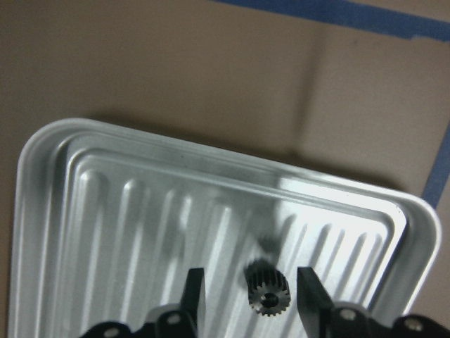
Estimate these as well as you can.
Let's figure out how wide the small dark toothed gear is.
1.9 centimetres

